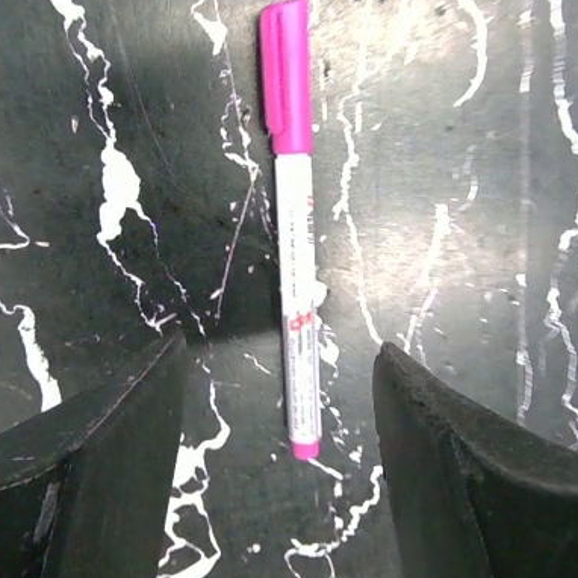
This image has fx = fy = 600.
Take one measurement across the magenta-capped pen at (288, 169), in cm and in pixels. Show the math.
True span ≈ 13.9 cm
Edge pixels: (283, 2), (297, 457)
Span in the image = sqrt((297 - 283)^2 + (457 - 2)^2) = 455 px
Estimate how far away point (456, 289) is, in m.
0.197
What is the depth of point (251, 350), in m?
0.194
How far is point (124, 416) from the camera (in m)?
0.095
